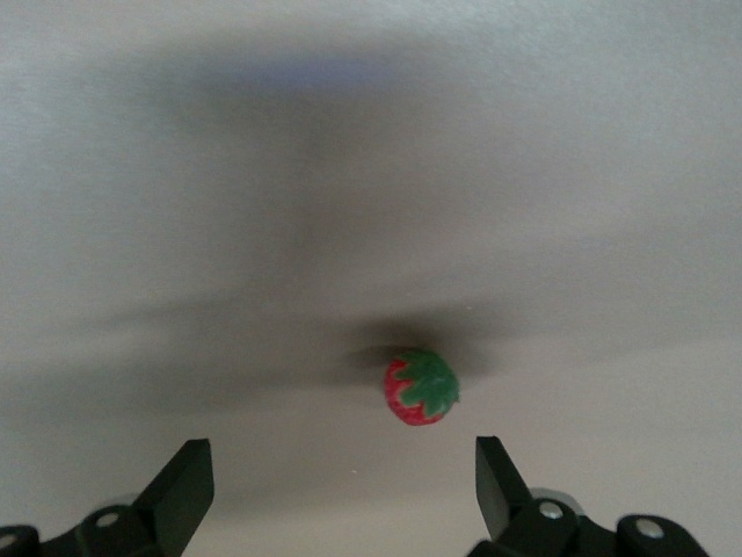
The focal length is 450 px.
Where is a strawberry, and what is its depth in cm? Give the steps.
Location: (421, 385)
Edge pixels: (393, 360), (445, 413)
Size in pixels = √((445 − 393)² + (413 − 360)²) = 74 px
True size ≈ 3.1 cm
Distance = focal length × true size / size in pixels = 450 × 3.1 / 74 = 18.9 cm
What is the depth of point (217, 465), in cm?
23.7
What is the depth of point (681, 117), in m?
0.156
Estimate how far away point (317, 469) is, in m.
0.237
